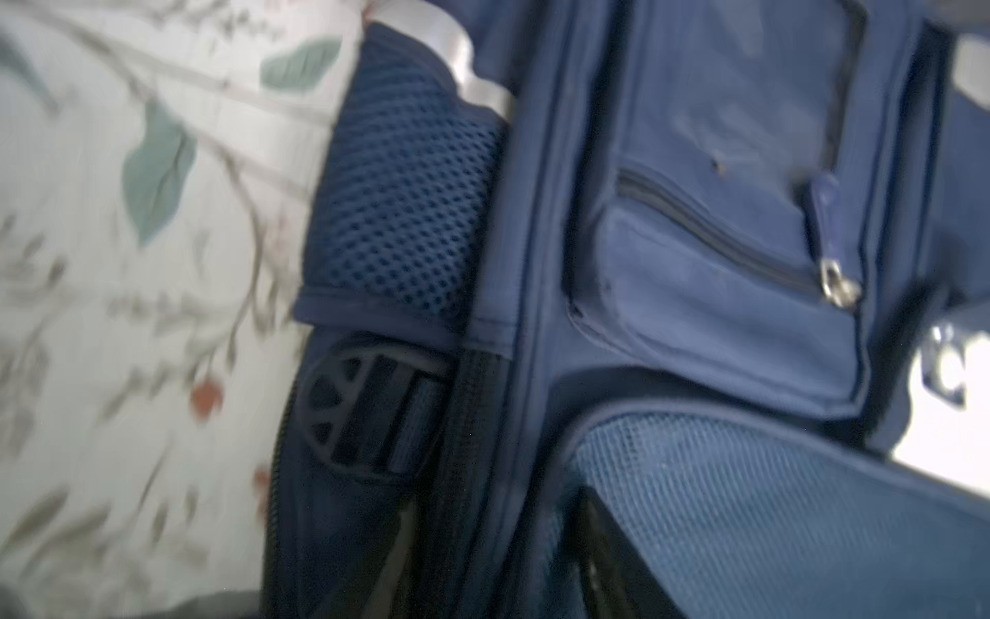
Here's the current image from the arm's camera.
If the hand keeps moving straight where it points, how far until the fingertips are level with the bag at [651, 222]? 35 mm.
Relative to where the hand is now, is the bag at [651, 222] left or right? Right.
